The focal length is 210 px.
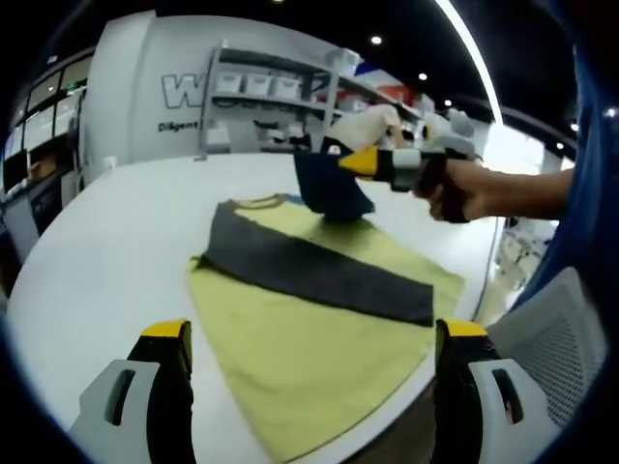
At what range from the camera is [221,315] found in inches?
7.09

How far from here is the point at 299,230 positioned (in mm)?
365

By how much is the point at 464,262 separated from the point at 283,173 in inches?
25.47

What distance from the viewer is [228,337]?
160mm

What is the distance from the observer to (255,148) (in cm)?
179.5

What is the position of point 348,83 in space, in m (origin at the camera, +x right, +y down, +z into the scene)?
(0.514, -2.200, 2.447)

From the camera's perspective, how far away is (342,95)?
2.931 metres

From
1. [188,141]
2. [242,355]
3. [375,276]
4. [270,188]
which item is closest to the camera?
[242,355]

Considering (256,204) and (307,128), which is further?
(307,128)

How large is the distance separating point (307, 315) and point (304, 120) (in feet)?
10.314

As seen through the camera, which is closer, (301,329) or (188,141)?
(301,329)

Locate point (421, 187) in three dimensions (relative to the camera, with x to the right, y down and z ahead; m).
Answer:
(0.129, -0.054, 0.220)

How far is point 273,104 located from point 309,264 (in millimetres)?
2922

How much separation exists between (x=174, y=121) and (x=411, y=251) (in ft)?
9.159

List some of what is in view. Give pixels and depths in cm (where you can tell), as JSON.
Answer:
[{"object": "grey mesh chair", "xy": [556, 333]}, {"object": "dark grey band", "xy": [309, 271]}, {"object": "white table", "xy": [116, 242]}, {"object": "yellow garment", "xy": [319, 337], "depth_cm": 18.0}]

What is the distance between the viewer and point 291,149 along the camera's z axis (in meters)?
2.301

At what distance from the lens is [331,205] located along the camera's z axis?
329 millimetres

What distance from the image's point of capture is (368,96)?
2942 millimetres
